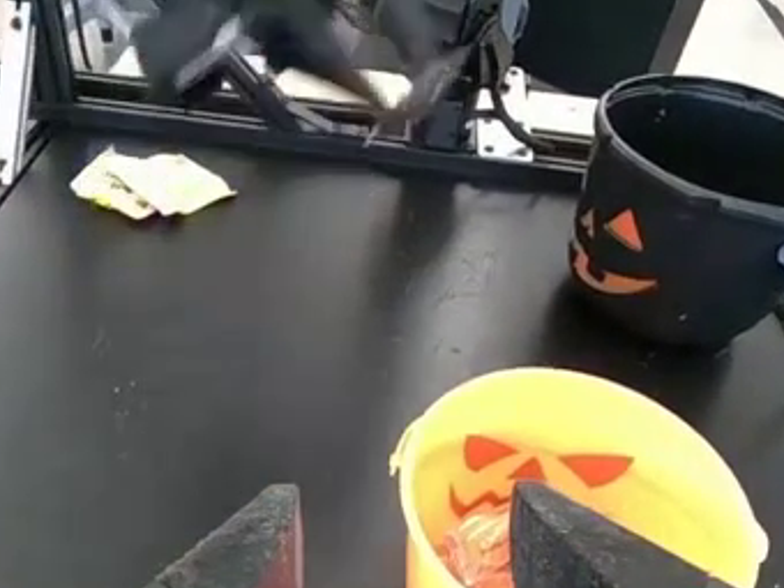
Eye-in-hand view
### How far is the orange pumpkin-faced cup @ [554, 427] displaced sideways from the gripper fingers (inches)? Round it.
right 4 in

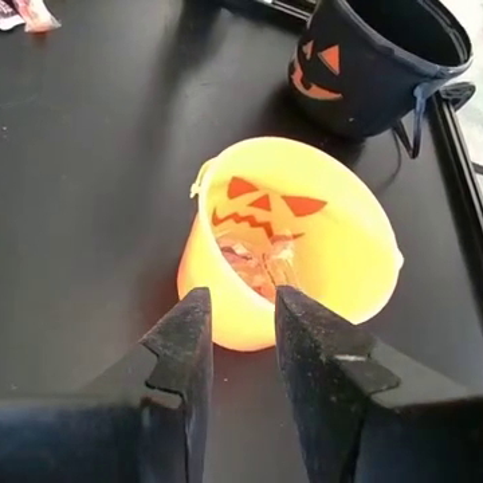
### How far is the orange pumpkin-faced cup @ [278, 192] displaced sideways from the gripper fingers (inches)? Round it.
right 2 in

